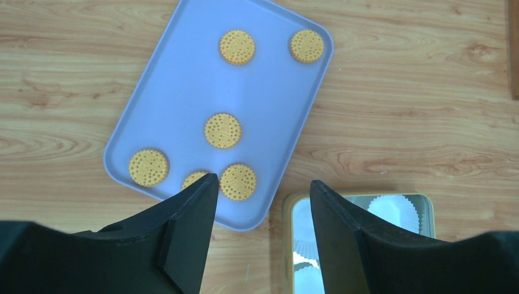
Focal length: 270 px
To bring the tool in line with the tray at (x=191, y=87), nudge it left.
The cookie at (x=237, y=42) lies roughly 27.4 cm from the fingertips.
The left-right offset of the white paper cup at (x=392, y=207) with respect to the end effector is 17.4 cm right.
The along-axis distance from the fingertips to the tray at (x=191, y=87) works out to 21.0 cm.
